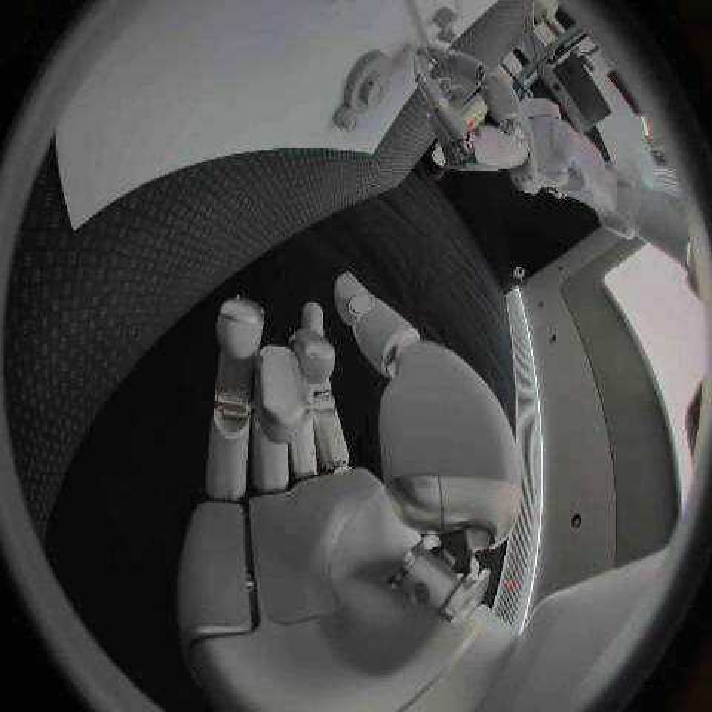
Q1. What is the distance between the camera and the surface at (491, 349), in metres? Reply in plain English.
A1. The z-distance from the camera to the surface at (491, 349) is 1.414 metres.

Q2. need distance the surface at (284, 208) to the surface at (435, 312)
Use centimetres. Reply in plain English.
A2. Straight-line distance, the surface at (284, 208) to the surface at (435, 312): 107.0 centimetres.

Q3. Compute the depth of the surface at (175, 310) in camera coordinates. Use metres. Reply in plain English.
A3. Looking through the camera, the surface at (175, 310) is about 0.154 metres away.

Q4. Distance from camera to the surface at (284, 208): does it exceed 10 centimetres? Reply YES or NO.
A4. YES

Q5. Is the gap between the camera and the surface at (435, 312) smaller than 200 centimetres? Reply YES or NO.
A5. YES

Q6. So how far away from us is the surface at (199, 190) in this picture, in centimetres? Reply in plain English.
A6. The camera is separated from the surface at (199, 190) by 9.8 centimetres.

